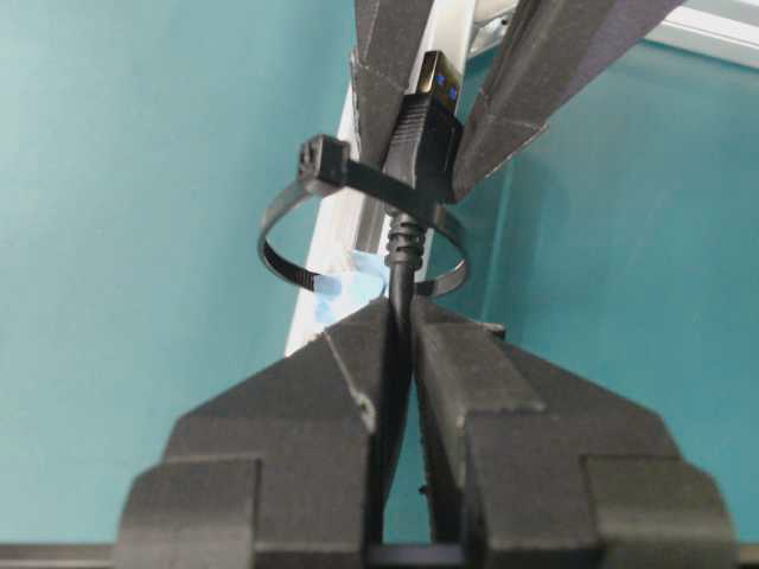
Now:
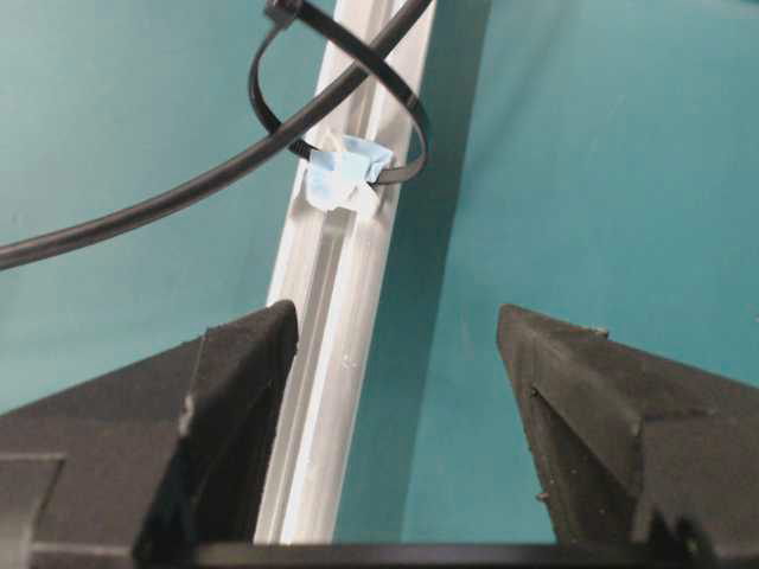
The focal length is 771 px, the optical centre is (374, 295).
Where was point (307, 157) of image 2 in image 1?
[310, 286]
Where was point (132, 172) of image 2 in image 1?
[110, 285]
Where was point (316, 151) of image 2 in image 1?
[320, 277]
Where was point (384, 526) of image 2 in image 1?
out of view
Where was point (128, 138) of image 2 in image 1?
[108, 245]
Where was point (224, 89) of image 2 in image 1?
[218, 188]
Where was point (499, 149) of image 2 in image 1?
[530, 256]
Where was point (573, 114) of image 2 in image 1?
[612, 214]
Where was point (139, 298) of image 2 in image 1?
[113, 435]
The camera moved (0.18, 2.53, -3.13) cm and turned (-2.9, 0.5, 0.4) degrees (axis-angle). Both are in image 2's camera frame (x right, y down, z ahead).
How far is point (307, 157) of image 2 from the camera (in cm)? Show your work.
Same point in image 1: (310, 286)
Lens distortion: small
With the camera's turn undone = (310, 286) rotated by (2.9, -0.5, -0.4) degrees = (303, 247)
Parallax in y = 247 - 157 = 90 px
Pixels from centre = 247 - 295 = -48 px
Depth = (focal length × move down - pixels from centre × move ahead) / parallax = (771 × 2.53 - (-48) × (-3.13)) / 90 = (1950.63 - 150.24) / 90 = 1800.39 / 90 = 20.0 cm
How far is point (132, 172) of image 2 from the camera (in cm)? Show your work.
Same point in image 1: (110, 285)
Lens distortion: small
With the camera's turn undone = (110, 285) rotated by (2.9, -0.5, -0.4) degrees = (102, 248)
Parallax in y = 248 - 172 = 76 px
Pixels from centre = 248 - 295 = -47 px
Depth = (focal length × move down - pixels from centre × move ahead) / parallax = (771 × 2.53 - (-47) × (-3.13)) / 76 = (1950.63 - 147.11) / 76 = 1803.52 / 76 = 23.7 cm
